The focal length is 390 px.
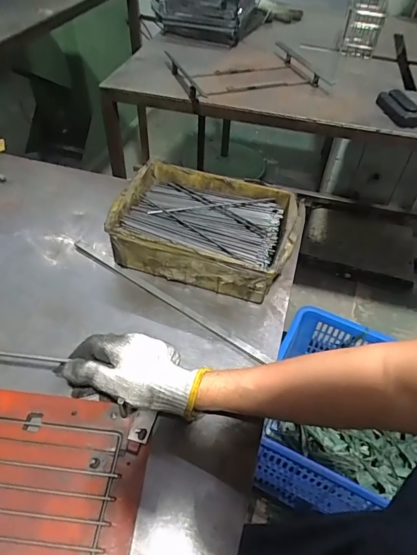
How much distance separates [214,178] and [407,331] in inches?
41.64

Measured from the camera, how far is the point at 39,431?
40.6 cm

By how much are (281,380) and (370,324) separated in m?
1.145

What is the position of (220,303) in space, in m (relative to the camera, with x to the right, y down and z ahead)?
(0.016, 0.035, 0.539)

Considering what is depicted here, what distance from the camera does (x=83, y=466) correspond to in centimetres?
38.4

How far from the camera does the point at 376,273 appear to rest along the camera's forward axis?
57.76 inches

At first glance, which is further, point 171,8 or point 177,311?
point 171,8

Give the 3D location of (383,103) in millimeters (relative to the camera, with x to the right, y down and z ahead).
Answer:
(329, -327, 739)

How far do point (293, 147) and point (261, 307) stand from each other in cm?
173.9

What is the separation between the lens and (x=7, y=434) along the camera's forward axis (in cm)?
40.2

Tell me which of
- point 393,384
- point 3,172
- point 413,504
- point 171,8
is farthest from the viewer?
point 171,8

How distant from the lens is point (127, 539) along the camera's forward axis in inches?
13.78

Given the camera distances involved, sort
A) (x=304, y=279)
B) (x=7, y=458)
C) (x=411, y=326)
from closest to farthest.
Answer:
1. (x=7, y=458)
2. (x=411, y=326)
3. (x=304, y=279)

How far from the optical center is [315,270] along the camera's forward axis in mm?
1525

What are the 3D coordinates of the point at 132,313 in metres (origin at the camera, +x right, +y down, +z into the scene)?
(-0.101, 0.048, 0.523)

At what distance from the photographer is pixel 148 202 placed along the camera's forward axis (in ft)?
1.940

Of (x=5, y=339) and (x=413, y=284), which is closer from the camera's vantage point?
(x=5, y=339)

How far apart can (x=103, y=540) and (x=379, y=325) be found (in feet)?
4.132

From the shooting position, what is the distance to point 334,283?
1.499m

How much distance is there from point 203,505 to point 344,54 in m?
1.014

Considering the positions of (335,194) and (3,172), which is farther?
(335,194)

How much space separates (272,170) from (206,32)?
115.6 cm

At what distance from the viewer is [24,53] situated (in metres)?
1.619
